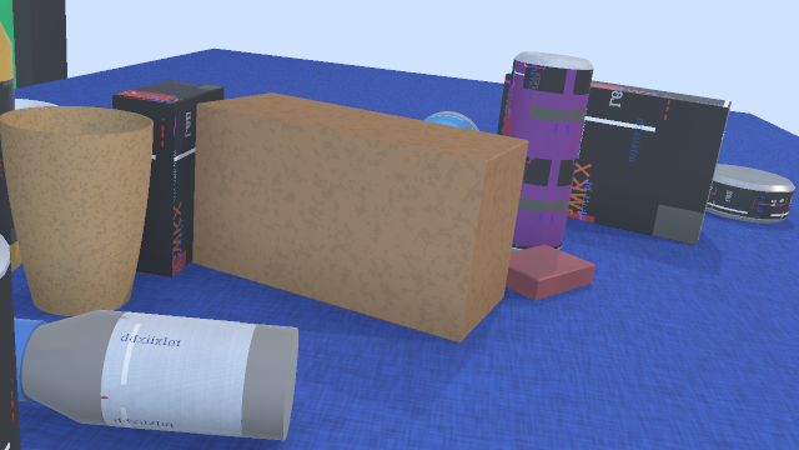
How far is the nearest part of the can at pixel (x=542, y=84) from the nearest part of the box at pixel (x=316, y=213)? 8.0cm.
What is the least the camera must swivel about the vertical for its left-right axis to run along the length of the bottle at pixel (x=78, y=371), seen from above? 1 deg.
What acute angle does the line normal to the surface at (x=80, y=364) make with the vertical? 60 deg.
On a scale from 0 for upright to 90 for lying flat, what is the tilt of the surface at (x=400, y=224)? 0 deg.
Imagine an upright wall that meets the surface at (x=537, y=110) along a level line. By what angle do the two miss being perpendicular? 90 deg.
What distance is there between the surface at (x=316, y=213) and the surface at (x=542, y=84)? 18.2cm.
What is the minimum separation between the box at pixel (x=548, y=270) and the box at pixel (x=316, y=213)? 1.3cm.
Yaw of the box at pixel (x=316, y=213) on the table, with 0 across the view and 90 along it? 25 deg.
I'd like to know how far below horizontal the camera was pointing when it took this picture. 18 deg.
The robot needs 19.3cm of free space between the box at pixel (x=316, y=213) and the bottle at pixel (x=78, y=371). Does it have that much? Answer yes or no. No.
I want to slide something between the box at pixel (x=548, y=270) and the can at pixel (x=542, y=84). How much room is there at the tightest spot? 1.0cm.
